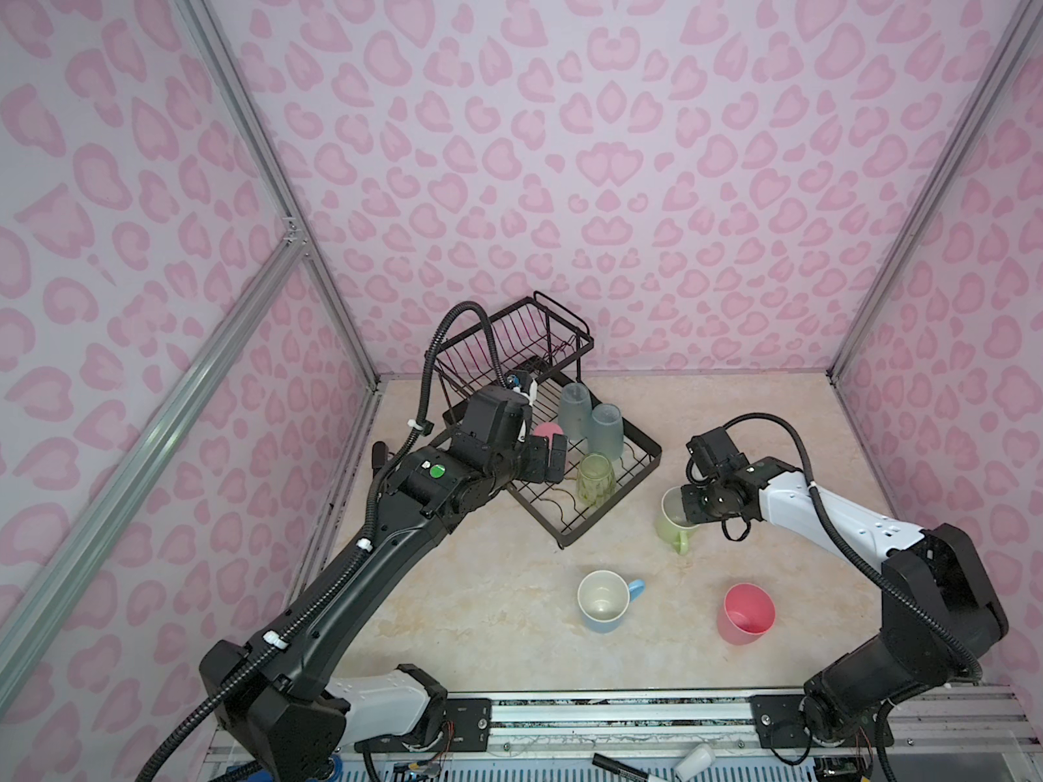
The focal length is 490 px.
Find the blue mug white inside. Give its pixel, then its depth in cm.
(604, 596), 85.6 cm
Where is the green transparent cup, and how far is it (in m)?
(596, 475), 0.919 m
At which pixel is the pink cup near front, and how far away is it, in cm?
(747, 613), 84.8 cm
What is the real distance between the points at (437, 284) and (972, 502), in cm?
111.5
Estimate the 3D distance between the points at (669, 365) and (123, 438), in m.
1.040
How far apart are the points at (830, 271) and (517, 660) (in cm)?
99.2
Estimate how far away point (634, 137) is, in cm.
85.1
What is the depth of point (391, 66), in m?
0.769
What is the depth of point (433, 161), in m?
0.877
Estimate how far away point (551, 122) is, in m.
0.834
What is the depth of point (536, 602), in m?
0.873
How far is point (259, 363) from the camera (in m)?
0.861
